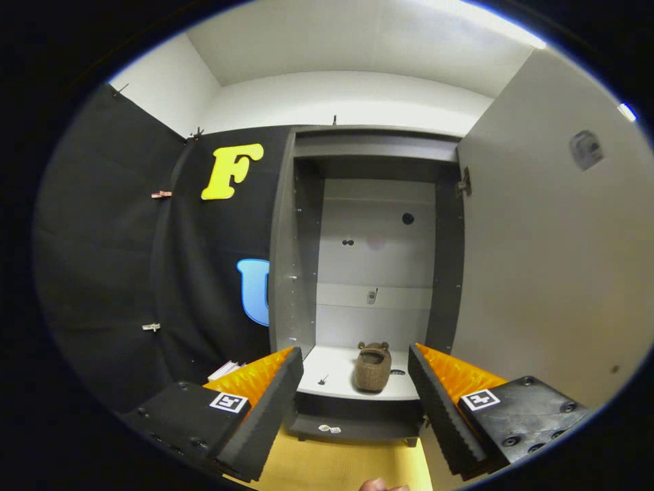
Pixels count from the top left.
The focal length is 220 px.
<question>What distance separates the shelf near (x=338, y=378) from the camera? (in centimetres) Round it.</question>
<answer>It's roughly 41 centimetres from the lens.</answer>
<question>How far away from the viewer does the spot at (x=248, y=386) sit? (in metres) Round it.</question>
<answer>It's roughly 0.09 metres from the lens.</answer>
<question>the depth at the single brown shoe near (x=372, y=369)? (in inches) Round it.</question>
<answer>Maybe 14 inches.</answer>
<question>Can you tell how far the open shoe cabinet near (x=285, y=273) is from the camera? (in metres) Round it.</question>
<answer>I'd say 0.44 metres.</answer>
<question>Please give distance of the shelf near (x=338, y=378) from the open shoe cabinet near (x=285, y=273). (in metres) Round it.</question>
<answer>0.29 metres or so.</answer>
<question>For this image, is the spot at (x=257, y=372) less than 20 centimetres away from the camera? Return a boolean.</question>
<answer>true</answer>
